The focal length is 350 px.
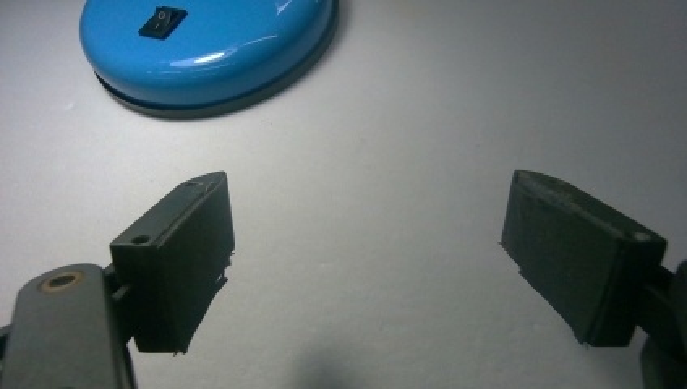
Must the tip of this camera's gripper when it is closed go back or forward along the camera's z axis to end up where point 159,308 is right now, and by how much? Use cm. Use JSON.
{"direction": "back", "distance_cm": 4.6}

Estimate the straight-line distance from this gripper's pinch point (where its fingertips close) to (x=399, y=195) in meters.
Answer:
0.035

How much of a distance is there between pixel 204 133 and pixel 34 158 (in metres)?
0.085

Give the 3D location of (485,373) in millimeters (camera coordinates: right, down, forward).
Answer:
(45, 57, 110)

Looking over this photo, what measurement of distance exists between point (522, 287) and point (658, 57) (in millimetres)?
140

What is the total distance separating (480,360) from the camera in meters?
0.112

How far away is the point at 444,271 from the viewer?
0.417 ft

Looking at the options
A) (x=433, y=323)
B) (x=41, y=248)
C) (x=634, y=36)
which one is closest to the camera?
(x=433, y=323)

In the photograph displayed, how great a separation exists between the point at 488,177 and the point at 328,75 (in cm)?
9.4

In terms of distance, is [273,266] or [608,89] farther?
[608,89]

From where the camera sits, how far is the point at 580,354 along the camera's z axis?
0.364 ft

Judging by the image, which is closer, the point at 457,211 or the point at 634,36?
the point at 457,211

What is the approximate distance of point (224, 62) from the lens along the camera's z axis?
0.161 metres

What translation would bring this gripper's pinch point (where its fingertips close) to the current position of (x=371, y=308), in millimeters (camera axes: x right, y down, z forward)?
(1, 33, 11)

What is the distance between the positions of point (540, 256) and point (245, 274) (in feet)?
0.324

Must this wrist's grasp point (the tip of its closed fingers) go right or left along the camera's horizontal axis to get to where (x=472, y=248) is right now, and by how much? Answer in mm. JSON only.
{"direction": "right", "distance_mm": 39}

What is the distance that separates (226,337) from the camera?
122 millimetres

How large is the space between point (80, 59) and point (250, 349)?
0.200 m

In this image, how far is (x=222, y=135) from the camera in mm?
167

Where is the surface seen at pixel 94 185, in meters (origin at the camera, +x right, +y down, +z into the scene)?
(-0.113, -0.004, 0.160)

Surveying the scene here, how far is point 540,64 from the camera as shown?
0.172 metres

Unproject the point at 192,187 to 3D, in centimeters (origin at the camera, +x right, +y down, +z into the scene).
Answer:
(-3.7, -0.2, 8.6)

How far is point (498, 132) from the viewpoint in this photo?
6.09 inches

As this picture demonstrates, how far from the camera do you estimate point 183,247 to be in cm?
7.2

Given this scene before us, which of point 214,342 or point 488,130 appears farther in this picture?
point 488,130

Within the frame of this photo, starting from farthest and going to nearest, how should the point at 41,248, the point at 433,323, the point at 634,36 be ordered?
1. the point at 634,36
2. the point at 41,248
3. the point at 433,323

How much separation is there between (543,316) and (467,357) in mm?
30
